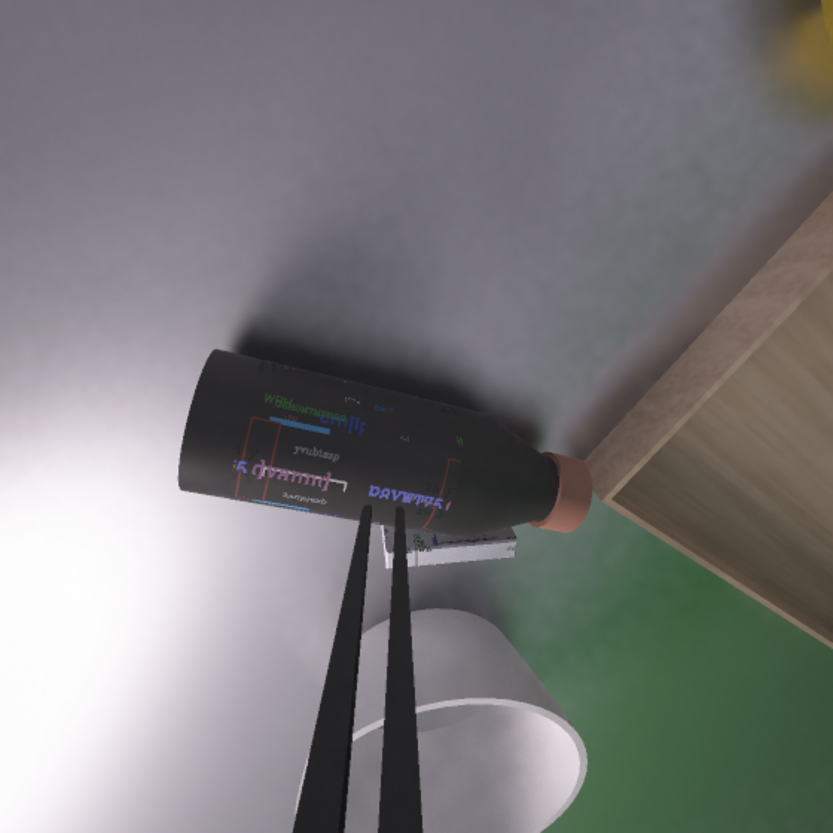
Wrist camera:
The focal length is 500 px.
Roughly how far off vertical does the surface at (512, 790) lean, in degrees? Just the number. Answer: 15
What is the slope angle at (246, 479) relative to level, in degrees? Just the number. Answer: 12
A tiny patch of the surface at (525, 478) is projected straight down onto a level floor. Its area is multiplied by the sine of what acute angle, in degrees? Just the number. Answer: 48
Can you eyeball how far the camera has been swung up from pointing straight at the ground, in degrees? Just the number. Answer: 27
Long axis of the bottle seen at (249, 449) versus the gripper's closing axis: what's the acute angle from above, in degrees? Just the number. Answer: 15
